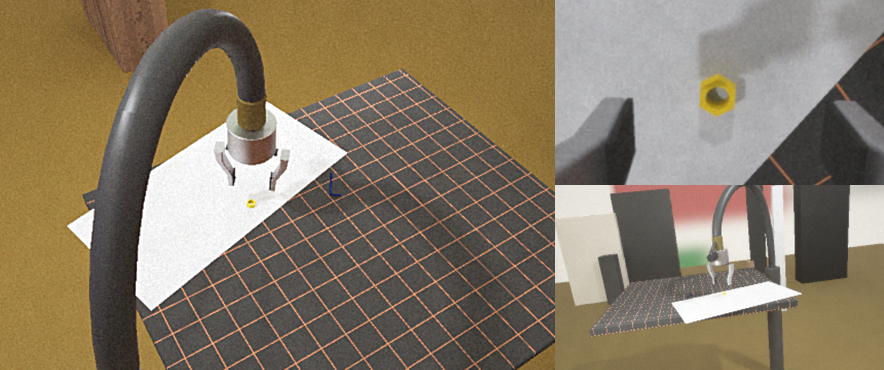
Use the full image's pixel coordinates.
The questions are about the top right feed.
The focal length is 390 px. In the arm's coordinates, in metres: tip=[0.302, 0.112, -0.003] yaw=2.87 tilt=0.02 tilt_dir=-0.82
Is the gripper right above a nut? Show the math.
Nut: at (720, 105)
Spot straight below the gripper: (724, 84)
Offset right in the picture: about -0.001 m
Offset up in the picture: about -0.012 m
Picture right, in the arm's axes = (cos(yaw), sin(yaw)) = (cos(2.87), sin(2.87)) = (-0.963, 0.268)
Picture up, in the arm's axes = (-sin(yaw), cos(yaw)) = (-0.268, -0.963)
Move = offset right * picture right + offset up * picture up = -0.001 * (-0.963, 0.268) + (-0.012) * (-0.268, -0.963) = (0.004, 0.011) m
Target = tip + move = (0.302, 0.112) + (0.004, 0.011) = (0.306, 0.123) m
Length of the move = sqrt(0.004^2 + 0.011^2) = 0.012 m
Lined up (within 0.02 m)? 0.012 < 0.02, so yes
